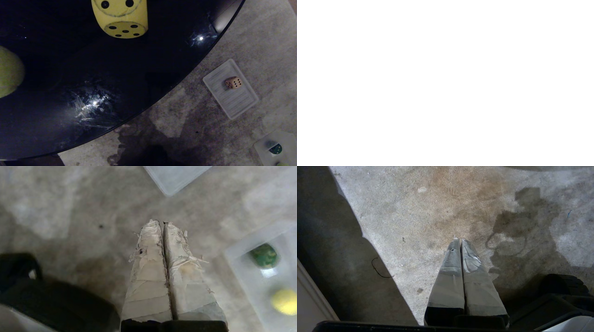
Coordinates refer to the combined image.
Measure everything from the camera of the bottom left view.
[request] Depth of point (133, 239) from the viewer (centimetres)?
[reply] Around 49.0 centimetres.
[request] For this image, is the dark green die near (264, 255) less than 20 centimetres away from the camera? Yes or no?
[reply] No
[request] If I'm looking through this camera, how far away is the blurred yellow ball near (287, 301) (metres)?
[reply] The blurred yellow ball near (287, 301) sits about 0.517 metres away.
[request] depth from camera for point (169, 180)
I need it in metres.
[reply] Maybe 0.443 metres.
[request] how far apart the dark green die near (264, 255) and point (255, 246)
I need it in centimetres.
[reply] roughly 2.9 centimetres
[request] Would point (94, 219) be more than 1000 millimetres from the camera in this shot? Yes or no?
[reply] No
